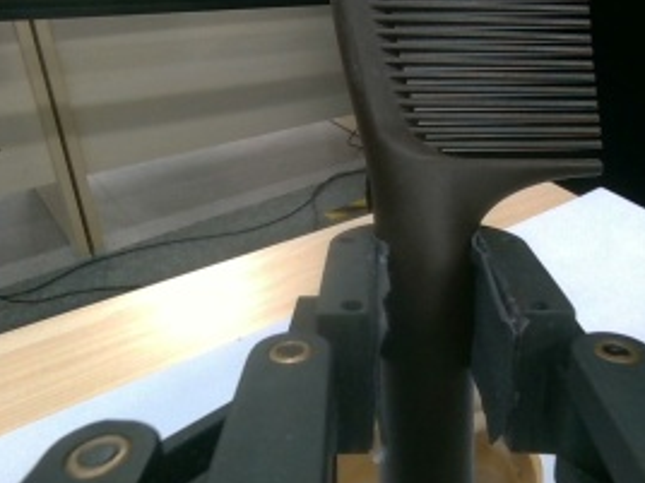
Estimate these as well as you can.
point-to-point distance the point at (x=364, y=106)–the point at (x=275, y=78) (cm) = 152.5
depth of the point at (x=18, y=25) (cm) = 111.9
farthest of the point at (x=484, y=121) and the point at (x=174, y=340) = point at (x=174, y=340)
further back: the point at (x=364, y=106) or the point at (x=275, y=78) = point at (x=275, y=78)
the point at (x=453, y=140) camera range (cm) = 9.2
